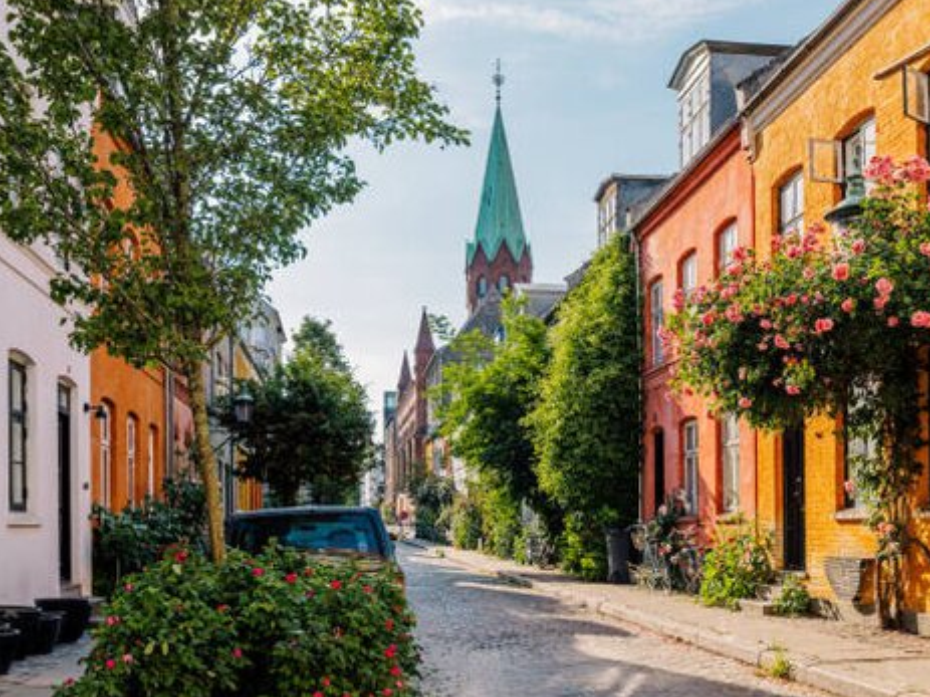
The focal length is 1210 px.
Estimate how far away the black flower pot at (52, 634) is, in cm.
1147.7
